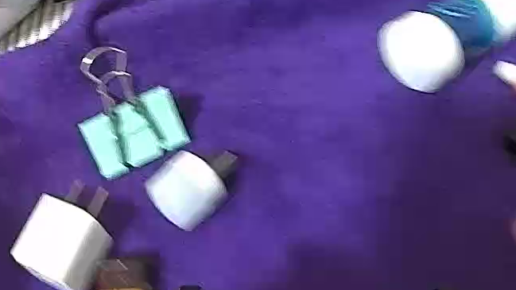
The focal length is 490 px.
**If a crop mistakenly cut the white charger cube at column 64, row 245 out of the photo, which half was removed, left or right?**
left

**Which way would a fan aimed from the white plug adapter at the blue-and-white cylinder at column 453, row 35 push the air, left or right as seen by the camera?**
right

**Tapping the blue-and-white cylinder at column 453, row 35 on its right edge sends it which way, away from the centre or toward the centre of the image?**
toward the centre

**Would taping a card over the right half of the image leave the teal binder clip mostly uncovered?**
yes

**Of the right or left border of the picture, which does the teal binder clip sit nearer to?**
left

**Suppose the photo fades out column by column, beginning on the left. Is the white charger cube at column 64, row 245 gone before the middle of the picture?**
yes

